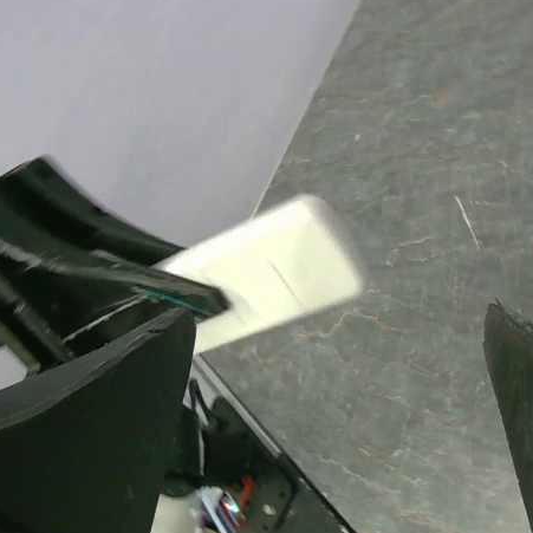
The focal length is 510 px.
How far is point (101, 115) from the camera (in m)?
0.68
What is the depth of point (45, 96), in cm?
64.0
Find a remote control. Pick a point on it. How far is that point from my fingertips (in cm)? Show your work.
Where the fingertips would meet: at (336, 318), depth: about 14.9 cm
Remote control: at (277, 270), depth: about 23.6 cm
Forward = object depth - fingertip depth = 23.6 - 14.9 = 8.7 cm
Right of the fingertips: about -2.8 cm
Down from the fingertips: about -1.2 cm
Total distance = sqrt(forward^2 + right^2 + down^2) = sqrt(8.7^2 + (-2.8)^2 + (-1.2)^2) = 9.2 cm
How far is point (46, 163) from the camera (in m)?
0.26
